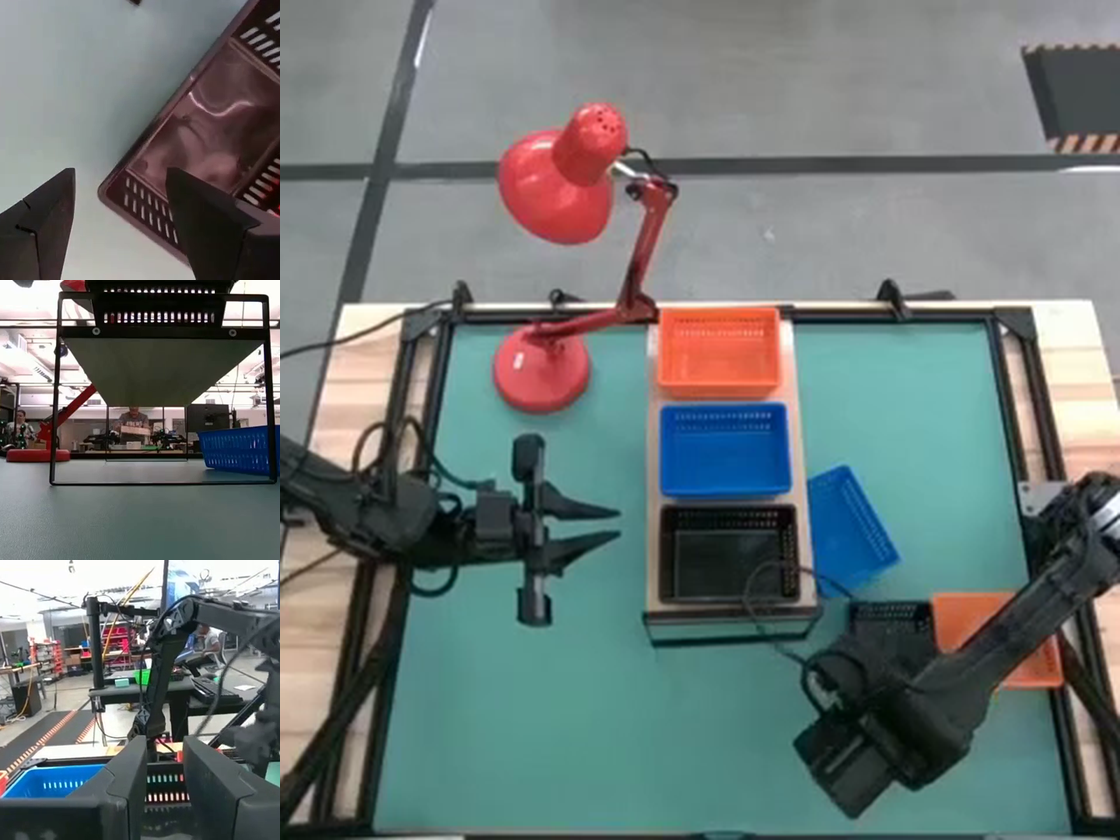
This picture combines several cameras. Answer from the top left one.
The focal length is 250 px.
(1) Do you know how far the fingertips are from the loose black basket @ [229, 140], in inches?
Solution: 4.8 in.
